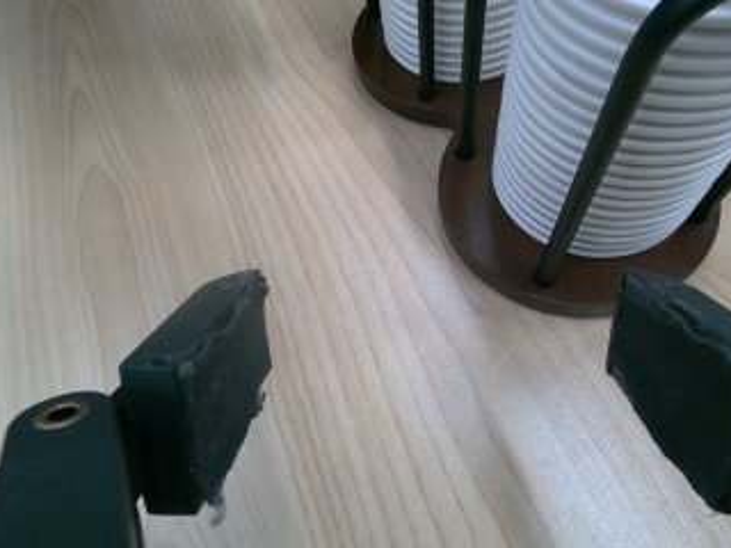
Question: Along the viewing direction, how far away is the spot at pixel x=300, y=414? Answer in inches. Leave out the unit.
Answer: 6.9

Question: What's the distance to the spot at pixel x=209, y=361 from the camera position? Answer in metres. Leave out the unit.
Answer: 0.072

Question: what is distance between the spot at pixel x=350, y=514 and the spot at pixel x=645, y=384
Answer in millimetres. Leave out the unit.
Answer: 108

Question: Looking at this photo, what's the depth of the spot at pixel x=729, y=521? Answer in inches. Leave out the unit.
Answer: 5.5

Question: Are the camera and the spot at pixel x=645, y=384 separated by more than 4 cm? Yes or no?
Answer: yes

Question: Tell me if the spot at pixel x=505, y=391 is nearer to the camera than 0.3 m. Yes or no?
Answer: yes

